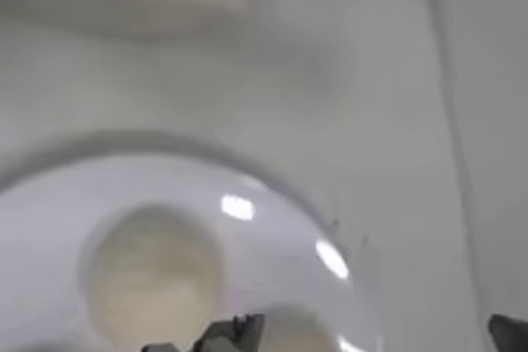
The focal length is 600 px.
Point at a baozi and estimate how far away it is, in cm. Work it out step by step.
Pixel: (149, 274)
Opposite edges: (86, 297), (222, 260)
Size in pixels = √((222 - 86)² + (297 - 260)²) = 141 px
Actual size ≈ 8.4 cm
Depth = focal length × actual size / size in pixels = 600 × 8.4 / 141 = 35.7 cm
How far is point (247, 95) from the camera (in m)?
0.43
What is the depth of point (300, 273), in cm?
41.8
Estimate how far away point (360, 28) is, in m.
0.49
